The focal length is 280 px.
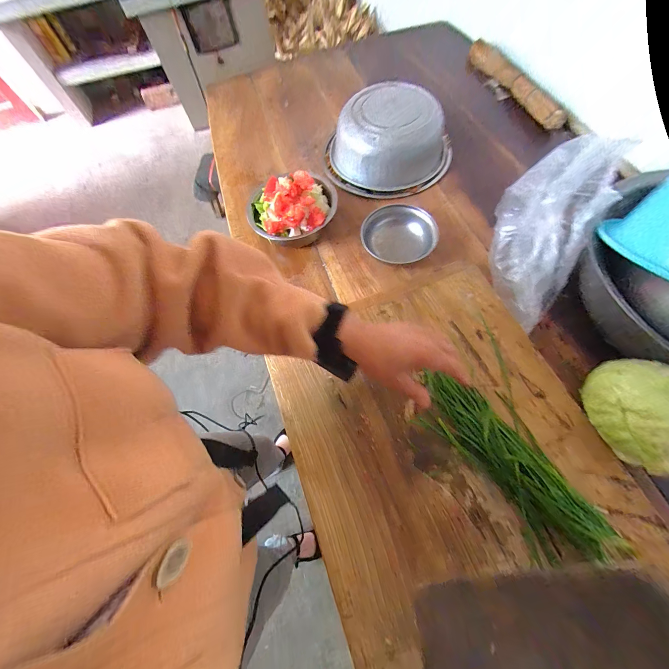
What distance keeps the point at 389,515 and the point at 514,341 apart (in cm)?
31.8

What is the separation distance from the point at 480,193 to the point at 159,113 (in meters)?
2.167

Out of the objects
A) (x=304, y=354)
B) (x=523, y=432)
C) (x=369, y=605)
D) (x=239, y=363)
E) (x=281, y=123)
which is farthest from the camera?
(x=239, y=363)

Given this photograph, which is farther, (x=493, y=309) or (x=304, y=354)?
(x=493, y=309)

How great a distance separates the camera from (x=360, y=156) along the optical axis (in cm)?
60.0

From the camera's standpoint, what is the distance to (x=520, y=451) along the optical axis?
0.362 meters

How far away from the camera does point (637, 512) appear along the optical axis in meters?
0.353

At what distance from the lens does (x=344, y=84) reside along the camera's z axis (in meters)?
0.776

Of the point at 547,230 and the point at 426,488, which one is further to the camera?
the point at 547,230

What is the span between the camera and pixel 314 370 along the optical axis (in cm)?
46.7

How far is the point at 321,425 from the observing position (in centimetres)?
43.3

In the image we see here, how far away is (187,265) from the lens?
24.9 centimetres

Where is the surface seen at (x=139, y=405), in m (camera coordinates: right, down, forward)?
(-0.135, 0.049, 0.196)

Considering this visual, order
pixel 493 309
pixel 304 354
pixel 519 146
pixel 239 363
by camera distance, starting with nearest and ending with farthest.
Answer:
pixel 304 354, pixel 493 309, pixel 519 146, pixel 239 363

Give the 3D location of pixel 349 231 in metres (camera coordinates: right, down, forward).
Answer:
(0.031, -0.212, 0.579)

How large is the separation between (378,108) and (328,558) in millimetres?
833

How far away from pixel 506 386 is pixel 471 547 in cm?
22.1

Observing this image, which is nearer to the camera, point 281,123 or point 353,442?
point 353,442

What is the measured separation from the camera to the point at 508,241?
1.570 feet

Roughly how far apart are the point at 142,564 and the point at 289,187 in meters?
0.569

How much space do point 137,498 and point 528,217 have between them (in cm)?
58.7

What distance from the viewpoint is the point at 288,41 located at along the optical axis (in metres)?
1.526

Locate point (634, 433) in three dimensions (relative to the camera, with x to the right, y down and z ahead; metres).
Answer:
(0.361, 0.119, 0.340)
